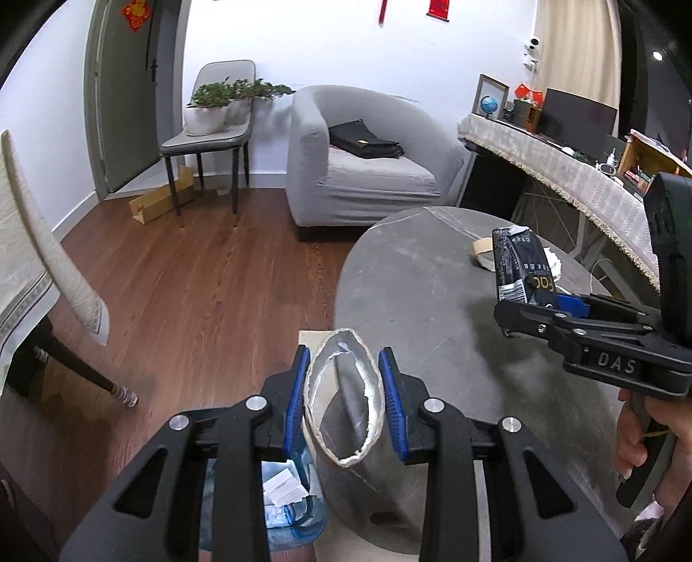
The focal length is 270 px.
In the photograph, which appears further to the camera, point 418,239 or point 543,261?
point 418,239

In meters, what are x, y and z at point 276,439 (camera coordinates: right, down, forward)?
(-0.020, 0.046, 0.068)

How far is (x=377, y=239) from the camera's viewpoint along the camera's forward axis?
0.27 meters

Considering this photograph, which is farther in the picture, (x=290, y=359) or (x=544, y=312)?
(x=290, y=359)

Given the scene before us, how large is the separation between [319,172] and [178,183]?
977mm

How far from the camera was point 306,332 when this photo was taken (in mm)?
797

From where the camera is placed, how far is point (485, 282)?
0.791ft

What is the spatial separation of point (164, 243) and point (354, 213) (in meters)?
0.88

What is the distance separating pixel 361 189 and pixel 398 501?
986 millimetres

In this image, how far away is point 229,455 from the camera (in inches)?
2.19

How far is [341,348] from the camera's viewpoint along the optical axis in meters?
0.13

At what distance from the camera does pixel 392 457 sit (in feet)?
0.38

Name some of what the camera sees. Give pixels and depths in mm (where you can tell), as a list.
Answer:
- cluttered desk (562, 159)
- cloth-covered chair (43, 259)
- squashed silver-lined paper ring (343, 404)
- grey armchair (368, 159): 1031 mm
- blue liner (309, 531)

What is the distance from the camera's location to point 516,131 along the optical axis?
935mm

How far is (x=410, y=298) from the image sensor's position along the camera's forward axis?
20.8 centimetres

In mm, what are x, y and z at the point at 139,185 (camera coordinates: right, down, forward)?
(-1588, -782, 1500)

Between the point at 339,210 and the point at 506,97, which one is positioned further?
the point at 506,97

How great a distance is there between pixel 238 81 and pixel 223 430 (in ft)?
4.75
